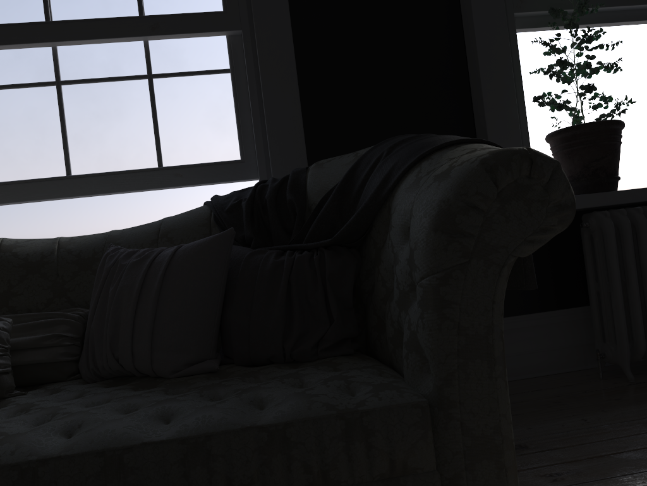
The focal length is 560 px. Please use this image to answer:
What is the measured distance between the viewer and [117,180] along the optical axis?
2.68 meters

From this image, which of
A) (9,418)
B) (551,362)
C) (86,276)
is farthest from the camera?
(551,362)

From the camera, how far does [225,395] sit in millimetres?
1396

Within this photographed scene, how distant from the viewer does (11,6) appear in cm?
261

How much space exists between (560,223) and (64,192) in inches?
88.8

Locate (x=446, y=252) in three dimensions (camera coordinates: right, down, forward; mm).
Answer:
(269, -3, 1226)

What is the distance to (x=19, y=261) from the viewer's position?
2.06m

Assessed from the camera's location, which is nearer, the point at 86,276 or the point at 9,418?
the point at 9,418

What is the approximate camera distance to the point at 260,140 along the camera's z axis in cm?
272

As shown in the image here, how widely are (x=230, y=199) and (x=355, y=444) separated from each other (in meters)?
1.26

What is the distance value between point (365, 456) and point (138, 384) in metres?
0.76

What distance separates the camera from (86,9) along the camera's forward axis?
266 cm

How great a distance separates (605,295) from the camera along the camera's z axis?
9.04ft

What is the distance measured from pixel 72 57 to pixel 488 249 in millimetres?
2351

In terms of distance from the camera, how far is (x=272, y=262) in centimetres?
179

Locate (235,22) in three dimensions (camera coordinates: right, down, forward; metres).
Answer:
(-0.43, -1.12, 2.72)

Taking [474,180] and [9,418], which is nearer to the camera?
[474,180]

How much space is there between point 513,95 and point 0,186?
2540mm

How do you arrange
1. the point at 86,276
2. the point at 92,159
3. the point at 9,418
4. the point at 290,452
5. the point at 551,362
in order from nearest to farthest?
1. the point at 290,452
2. the point at 9,418
3. the point at 86,276
4. the point at 92,159
5. the point at 551,362

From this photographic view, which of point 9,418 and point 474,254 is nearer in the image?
point 474,254

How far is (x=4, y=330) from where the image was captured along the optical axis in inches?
68.0

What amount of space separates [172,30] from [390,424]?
2.24m

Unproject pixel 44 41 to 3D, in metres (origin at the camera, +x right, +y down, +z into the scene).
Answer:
(-1.30, -0.99, 2.60)
